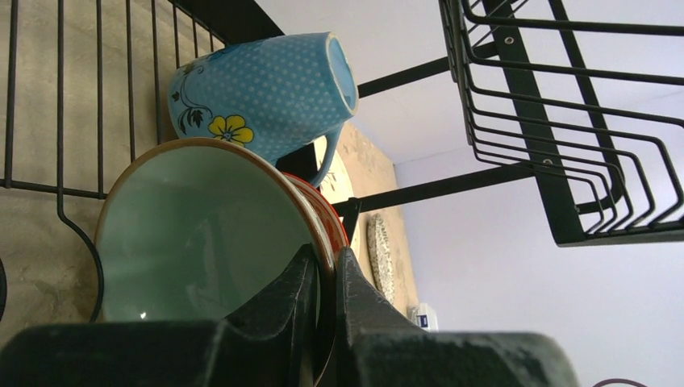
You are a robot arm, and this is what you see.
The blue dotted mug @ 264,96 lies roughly 4 inches from the fingertips.
